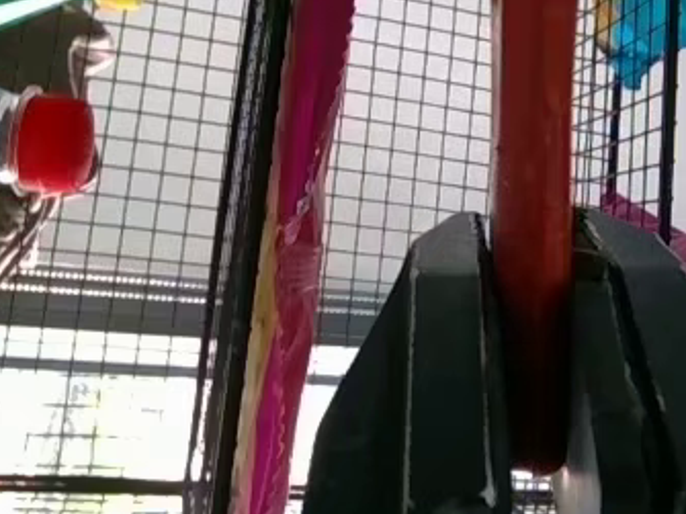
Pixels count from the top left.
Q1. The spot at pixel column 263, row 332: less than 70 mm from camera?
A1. No

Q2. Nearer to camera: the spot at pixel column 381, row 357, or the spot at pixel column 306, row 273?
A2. spot at pixel column 381, row 357

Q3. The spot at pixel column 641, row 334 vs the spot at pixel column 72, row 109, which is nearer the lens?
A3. spot at pixel column 641, row 334

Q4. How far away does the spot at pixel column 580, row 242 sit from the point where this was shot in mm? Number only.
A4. 83

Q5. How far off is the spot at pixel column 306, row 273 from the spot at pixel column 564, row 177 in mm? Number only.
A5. 90

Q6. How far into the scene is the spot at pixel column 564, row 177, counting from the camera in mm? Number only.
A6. 74

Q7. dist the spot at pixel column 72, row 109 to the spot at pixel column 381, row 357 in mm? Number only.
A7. 207

